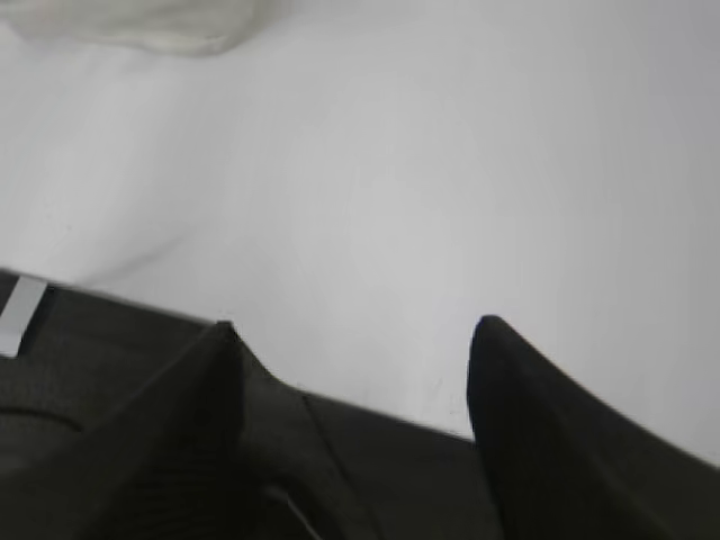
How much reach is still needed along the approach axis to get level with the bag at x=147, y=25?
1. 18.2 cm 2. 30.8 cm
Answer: 2. 30.8 cm
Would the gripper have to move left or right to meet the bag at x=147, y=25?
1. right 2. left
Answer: 2. left
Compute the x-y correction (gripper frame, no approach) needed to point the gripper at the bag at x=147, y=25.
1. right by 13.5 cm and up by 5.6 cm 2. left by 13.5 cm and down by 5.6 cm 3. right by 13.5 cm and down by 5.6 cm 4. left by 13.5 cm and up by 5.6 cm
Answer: 4. left by 13.5 cm and up by 5.6 cm
